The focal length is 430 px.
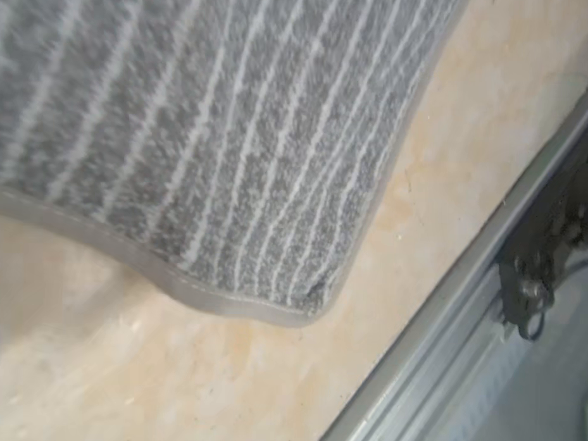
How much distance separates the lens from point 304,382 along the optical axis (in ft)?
0.64

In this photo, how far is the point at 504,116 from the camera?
27.6 centimetres

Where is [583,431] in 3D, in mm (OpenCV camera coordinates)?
(296, 209, 550)

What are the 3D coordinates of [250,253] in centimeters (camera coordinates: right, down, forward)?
(-1.5, 1.0, 14.2)

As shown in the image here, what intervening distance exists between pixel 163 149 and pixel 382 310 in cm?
15.6

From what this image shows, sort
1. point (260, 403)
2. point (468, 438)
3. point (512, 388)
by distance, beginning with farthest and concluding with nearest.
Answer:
point (512, 388) → point (468, 438) → point (260, 403)

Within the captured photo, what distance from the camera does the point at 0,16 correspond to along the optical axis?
0.07 m

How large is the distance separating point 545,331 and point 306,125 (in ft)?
1.05

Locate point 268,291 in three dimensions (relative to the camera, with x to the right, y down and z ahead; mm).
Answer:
(-10, 24, 154)

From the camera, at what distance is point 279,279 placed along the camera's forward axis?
15.8 cm

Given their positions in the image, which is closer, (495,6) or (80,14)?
(80,14)

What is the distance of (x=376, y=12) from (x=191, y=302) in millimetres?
110

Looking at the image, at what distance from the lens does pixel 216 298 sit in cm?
13.2

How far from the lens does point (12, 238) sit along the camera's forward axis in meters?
0.09

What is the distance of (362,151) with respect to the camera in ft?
0.57

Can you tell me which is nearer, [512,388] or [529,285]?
[529,285]

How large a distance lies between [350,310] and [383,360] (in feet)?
0.17

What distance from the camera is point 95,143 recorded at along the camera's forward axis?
0.09m

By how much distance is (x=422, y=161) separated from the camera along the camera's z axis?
0.22m

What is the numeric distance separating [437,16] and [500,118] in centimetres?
10.1

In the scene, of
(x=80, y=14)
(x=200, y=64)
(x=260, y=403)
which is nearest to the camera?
(x=80, y=14)

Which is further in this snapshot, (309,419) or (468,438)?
(468,438)

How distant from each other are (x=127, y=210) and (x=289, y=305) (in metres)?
0.08
